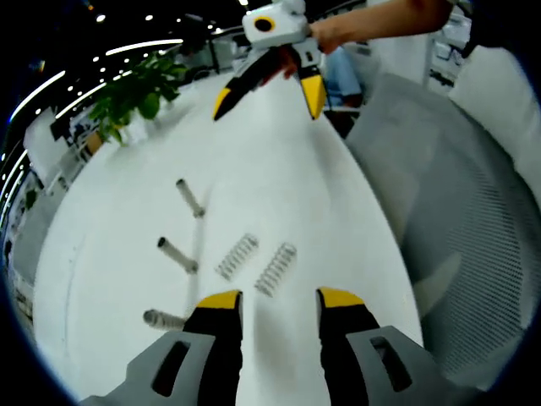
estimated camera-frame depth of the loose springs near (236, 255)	18 cm
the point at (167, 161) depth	32 cm
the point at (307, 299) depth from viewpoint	14 cm
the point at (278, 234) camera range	19 cm
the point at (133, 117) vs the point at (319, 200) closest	the point at (319, 200)
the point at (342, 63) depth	68 cm
